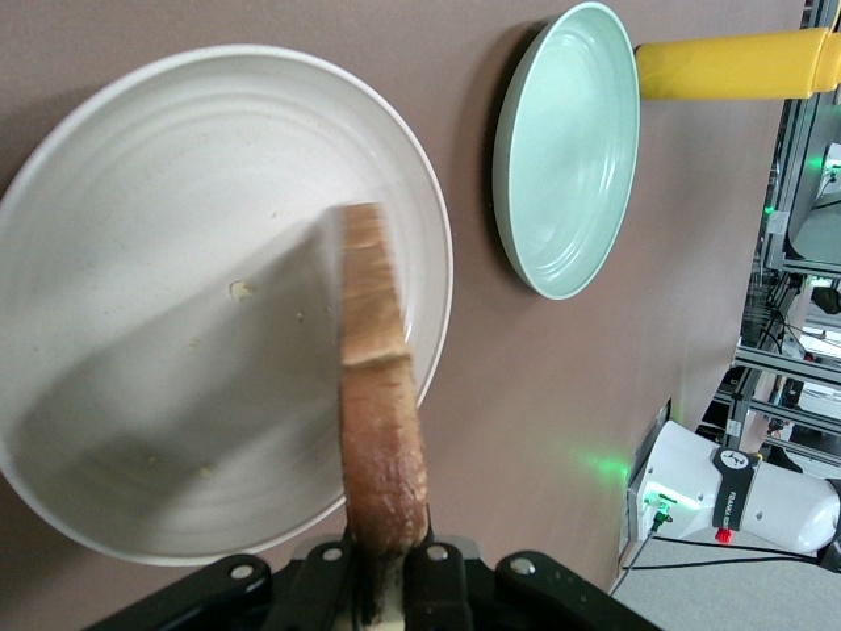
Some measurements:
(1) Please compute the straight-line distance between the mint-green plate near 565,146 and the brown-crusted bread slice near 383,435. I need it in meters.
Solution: Approximately 0.325 m.
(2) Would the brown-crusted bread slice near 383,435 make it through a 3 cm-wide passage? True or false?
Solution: true
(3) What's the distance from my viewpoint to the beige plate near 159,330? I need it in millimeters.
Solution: Maybe 178 mm.
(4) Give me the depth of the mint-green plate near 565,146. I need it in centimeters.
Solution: It's 37.5 cm away.
